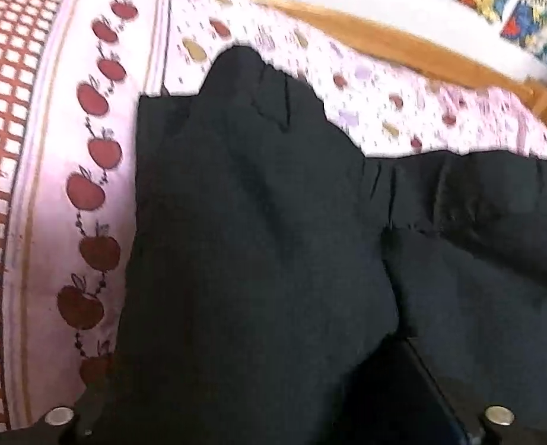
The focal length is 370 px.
Seen from the camera, the spot at <76, 301> lies at a depth of five inches.
Between the spot at <72, 229> and the spot at <384, 110>, the greater distance from the camera belongs to the spot at <384, 110>.
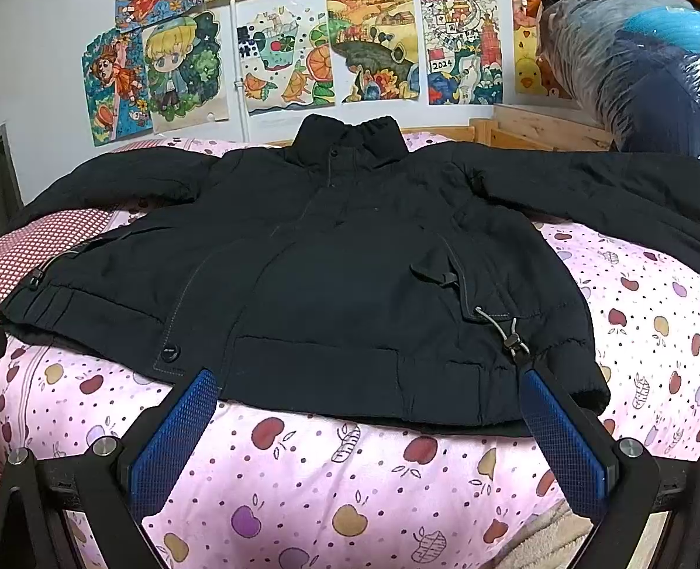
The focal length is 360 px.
Seen from the camera, the spot at <421, 211> lies at a depth of eighteen inches.
Between the spot at <174, 60> and the spot at <433, 293>, the greater distance from the camera belongs to the spot at <174, 60>.
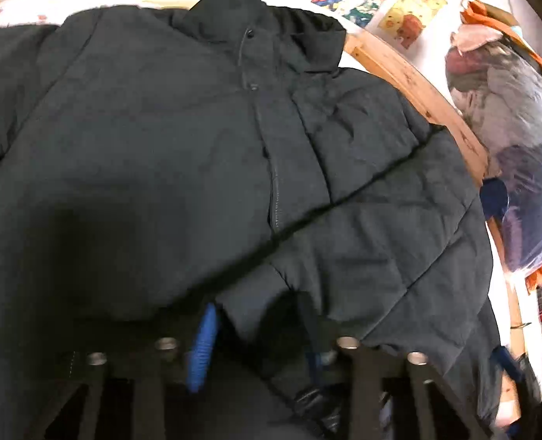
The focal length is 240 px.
Seen from the camera, the spot at <219, 94> lies at a depth of seven inches.
Between the spot at <278, 76> and the spot at <196, 219>, the greater distance from the camera belongs to the spot at <278, 76>.
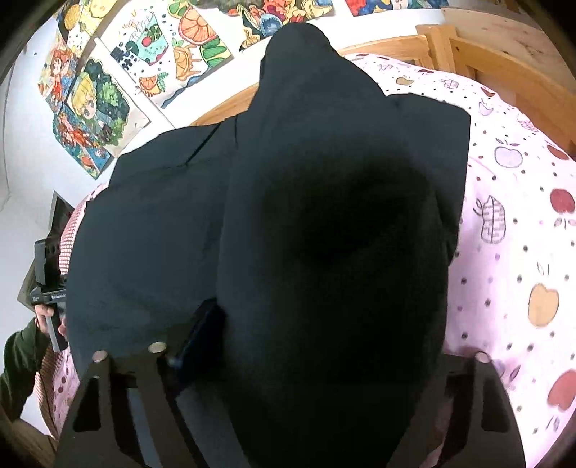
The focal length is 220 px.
Seen from the camera, the spot at <249, 94> lies at a depth of fifteen inches.
Between the spot at <436, 94> and the spot at <241, 96>, the greater distance from the camera belongs to the spot at <241, 96>.
